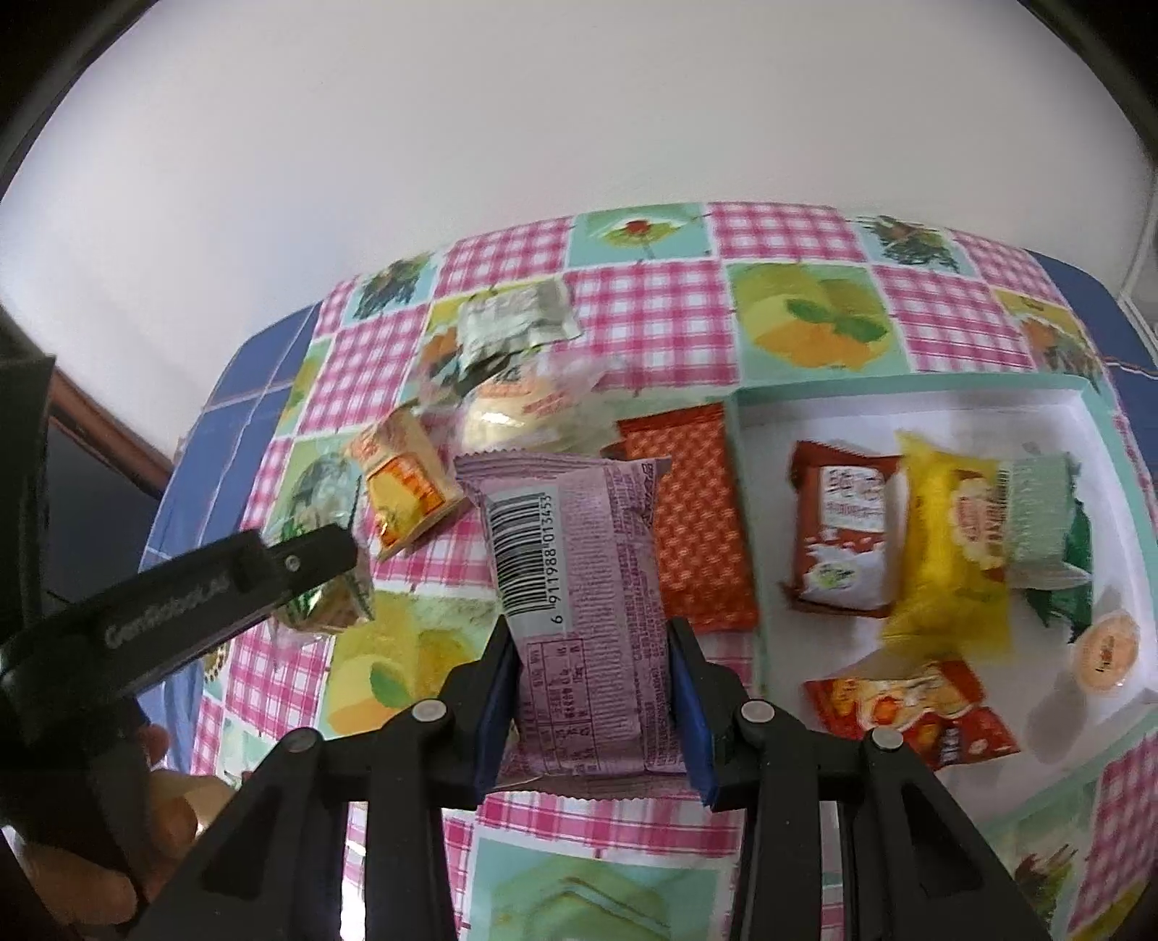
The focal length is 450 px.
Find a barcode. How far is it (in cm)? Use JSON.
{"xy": [521, 554], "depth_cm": 10.2}
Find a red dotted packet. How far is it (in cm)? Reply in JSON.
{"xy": [688, 522], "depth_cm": 20.4}
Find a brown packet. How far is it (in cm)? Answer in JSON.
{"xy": [840, 536], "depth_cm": 16.5}
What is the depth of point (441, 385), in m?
0.30
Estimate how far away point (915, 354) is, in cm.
21.4
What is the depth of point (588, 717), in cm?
9.0
